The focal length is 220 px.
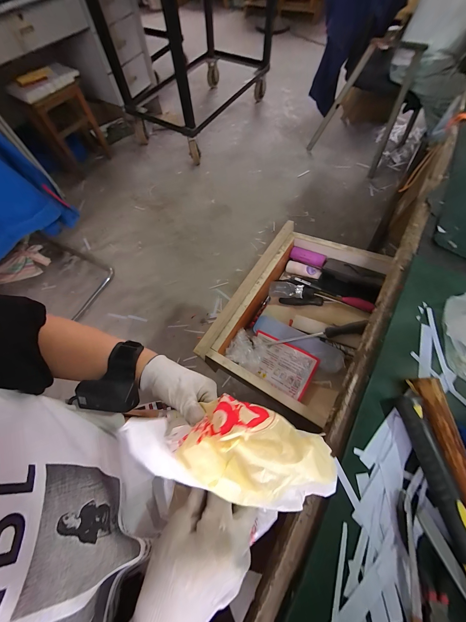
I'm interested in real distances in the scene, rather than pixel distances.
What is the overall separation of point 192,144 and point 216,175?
0.945 ft

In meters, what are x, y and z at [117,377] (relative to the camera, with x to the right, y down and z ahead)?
(-0.151, 0.087, 0.283)

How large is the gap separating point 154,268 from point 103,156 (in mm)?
1376

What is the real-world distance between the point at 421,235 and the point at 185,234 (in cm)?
129.4

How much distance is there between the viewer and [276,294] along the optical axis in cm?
57.2

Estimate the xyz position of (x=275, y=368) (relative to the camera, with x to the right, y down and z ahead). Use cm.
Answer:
(9.3, 12.6, 47.3)

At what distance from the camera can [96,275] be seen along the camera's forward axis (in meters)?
1.303

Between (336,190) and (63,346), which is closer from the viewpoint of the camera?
(63,346)

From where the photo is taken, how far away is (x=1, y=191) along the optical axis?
70.6cm

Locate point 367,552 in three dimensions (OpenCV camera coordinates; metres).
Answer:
(0.131, 0.235, 0.211)

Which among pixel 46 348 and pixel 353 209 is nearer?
pixel 46 348

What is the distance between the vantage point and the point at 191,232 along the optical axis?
4.723ft

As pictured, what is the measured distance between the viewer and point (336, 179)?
162.8cm

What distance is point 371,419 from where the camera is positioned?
25.5cm

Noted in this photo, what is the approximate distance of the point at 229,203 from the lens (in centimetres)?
157.9

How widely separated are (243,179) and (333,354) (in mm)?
1665

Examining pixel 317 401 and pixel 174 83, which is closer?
pixel 317 401

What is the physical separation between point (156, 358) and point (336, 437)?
24.5 cm

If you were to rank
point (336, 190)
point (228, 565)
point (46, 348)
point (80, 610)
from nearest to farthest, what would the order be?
1. point (80, 610)
2. point (228, 565)
3. point (46, 348)
4. point (336, 190)

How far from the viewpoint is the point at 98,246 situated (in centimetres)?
143.8

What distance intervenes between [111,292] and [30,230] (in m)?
0.451

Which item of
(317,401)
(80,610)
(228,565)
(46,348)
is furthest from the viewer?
(317,401)

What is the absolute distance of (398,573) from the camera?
20.3cm
